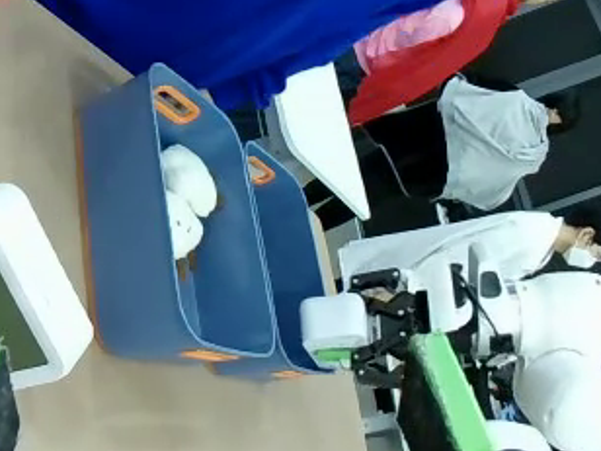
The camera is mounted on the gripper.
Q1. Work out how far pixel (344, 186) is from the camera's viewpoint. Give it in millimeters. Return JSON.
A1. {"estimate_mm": 1761}

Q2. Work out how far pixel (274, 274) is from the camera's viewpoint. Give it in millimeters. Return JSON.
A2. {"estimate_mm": 972}

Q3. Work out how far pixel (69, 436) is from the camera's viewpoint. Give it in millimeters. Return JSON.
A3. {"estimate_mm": 533}

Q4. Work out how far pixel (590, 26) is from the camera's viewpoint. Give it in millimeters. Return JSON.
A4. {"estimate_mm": 5099}

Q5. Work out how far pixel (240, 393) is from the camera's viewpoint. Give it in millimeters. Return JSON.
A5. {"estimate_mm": 848}

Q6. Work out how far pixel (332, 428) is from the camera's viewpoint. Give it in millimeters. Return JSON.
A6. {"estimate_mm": 1118}

